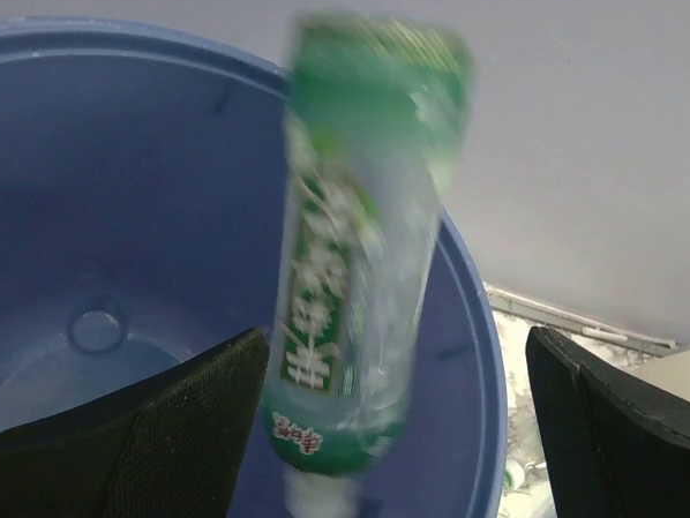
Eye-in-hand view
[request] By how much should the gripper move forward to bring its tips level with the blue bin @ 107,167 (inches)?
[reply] 4.2
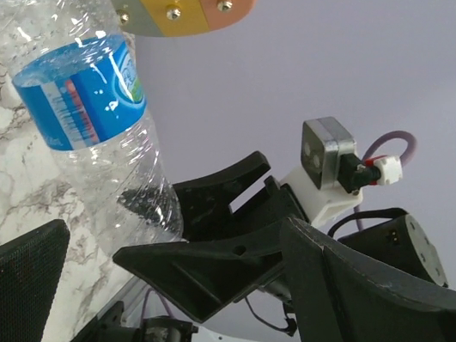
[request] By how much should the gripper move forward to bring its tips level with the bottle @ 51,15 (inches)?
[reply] 3.3
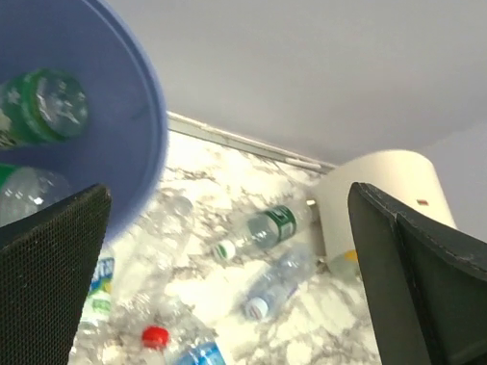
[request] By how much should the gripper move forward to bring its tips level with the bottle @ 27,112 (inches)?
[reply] 6.0
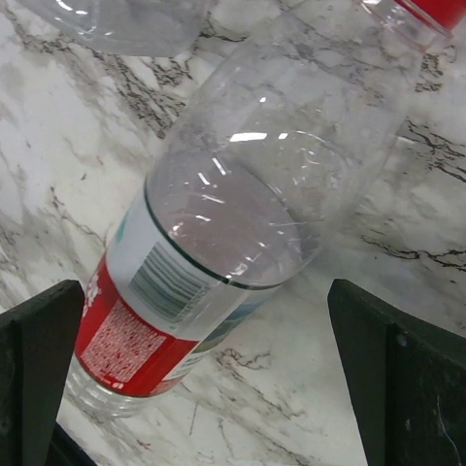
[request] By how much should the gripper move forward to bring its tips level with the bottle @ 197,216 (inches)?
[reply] 0.2
